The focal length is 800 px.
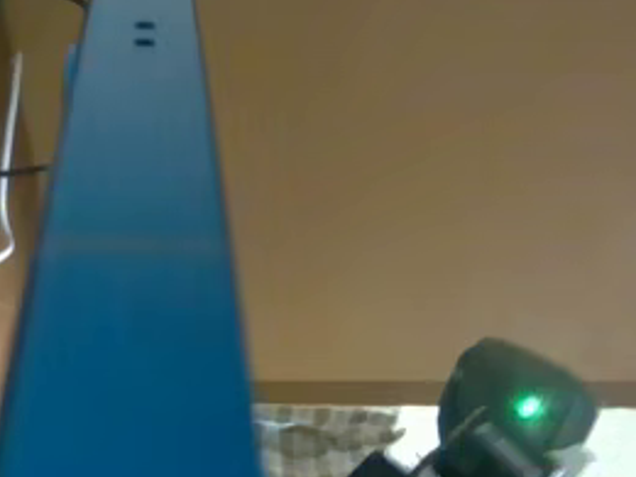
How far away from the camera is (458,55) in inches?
34.23

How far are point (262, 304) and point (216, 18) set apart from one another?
0.361 m

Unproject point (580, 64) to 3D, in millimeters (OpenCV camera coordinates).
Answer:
(259, -176, 875)

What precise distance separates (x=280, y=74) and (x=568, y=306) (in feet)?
1.440

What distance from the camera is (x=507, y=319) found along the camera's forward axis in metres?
1.017

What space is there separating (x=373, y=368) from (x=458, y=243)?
0.668 feet

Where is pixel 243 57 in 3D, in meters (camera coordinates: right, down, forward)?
(-0.084, -0.198, 0.874)

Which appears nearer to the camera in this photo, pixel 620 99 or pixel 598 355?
pixel 620 99

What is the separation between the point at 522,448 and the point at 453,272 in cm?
58.3

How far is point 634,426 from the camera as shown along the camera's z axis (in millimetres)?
3100

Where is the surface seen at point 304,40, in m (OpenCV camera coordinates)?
(-0.018, -0.211, 0.863)

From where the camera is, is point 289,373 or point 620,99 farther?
point 289,373

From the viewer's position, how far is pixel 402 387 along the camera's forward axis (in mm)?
1060

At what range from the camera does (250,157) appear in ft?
3.037

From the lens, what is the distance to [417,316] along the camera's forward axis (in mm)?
1019

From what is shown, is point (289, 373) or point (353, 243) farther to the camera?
point (289, 373)

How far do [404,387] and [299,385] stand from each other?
5.24 inches

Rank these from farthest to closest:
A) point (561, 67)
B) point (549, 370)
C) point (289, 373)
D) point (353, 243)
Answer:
1. point (289, 373)
2. point (353, 243)
3. point (561, 67)
4. point (549, 370)

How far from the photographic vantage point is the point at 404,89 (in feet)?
2.912

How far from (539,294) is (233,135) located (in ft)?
1.327

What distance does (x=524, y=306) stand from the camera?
100.9 centimetres

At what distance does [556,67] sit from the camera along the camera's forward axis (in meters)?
0.876

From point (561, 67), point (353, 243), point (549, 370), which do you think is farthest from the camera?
point (353, 243)
